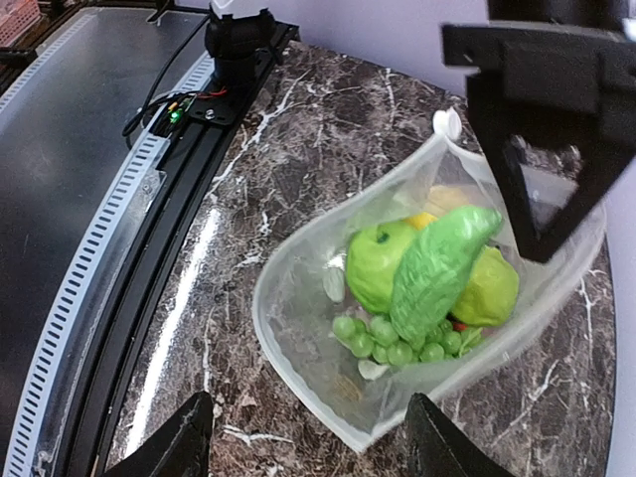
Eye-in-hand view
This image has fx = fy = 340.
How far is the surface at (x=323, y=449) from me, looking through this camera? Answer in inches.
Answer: ~12.0 inches
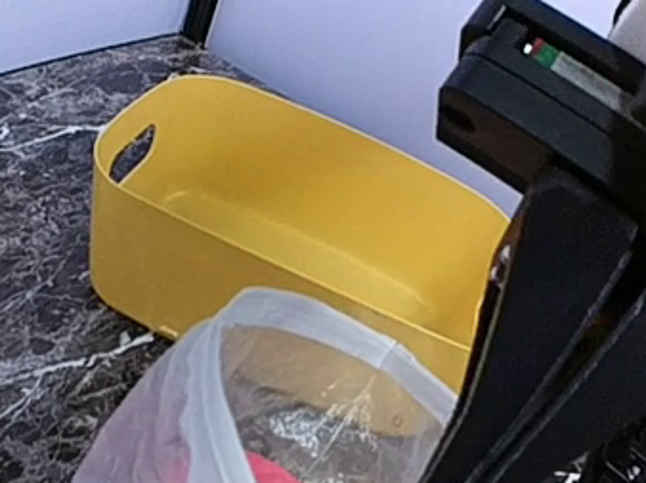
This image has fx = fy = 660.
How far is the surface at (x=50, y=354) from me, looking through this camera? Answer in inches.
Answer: ~15.9 inches
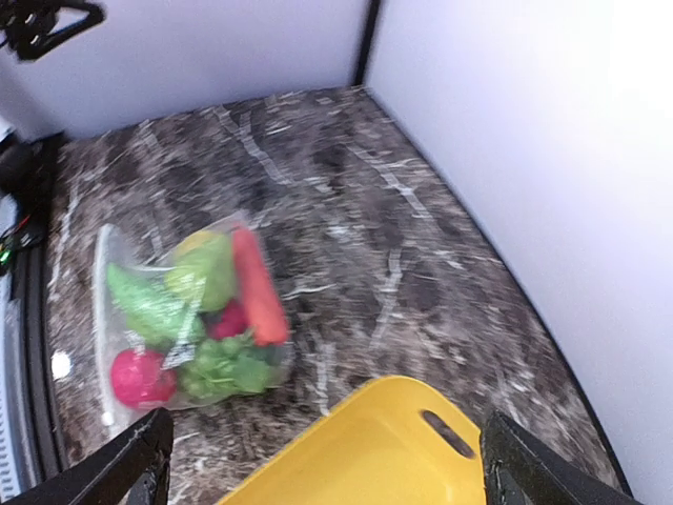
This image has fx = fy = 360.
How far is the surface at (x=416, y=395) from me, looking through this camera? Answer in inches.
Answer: ~13.1 inches
